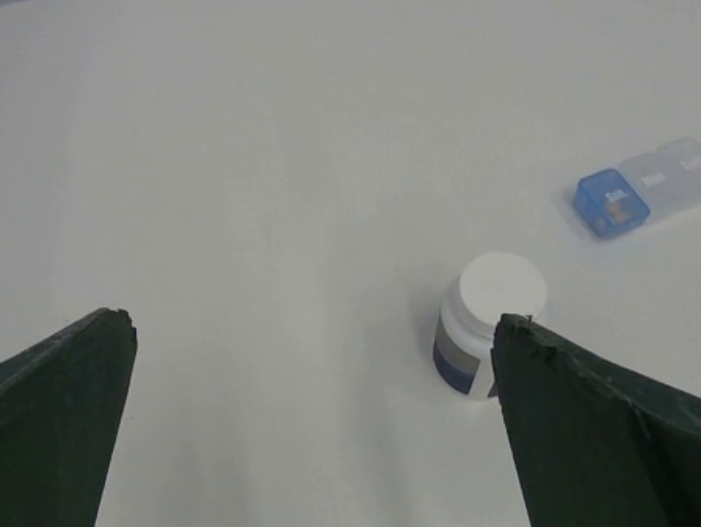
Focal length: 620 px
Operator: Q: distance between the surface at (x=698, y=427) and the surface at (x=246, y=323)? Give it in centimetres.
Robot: 30.3 centimetres.
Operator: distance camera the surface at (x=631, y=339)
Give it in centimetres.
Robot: 35.1 centimetres.
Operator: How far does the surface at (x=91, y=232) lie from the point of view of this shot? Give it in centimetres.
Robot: 40.3 centimetres.
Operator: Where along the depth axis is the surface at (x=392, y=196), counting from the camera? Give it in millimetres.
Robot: 407 millimetres.
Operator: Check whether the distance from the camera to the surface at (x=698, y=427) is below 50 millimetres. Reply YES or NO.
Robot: NO.
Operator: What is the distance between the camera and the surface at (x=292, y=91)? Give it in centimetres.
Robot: 45.9 centimetres.
